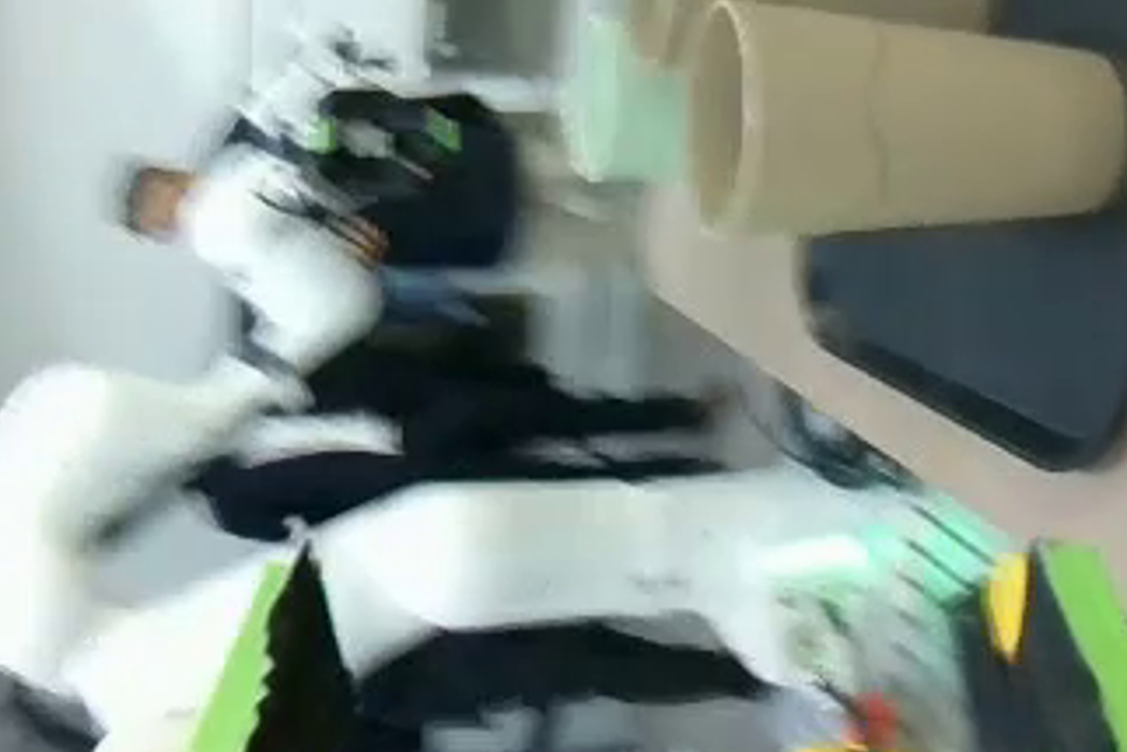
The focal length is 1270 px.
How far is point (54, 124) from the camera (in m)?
3.921
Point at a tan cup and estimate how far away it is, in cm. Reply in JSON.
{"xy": [834, 120], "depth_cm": 41.6}
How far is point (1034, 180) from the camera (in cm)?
45.1
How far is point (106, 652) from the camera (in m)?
0.852
